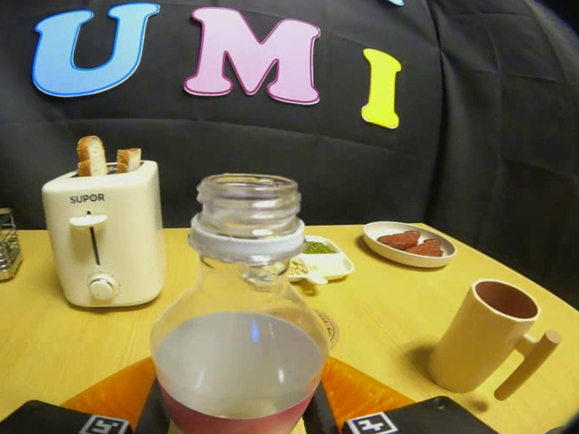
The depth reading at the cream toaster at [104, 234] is 0.228m.
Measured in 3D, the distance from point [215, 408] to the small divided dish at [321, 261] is 0.364m.
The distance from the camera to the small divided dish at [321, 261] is 0.428m.
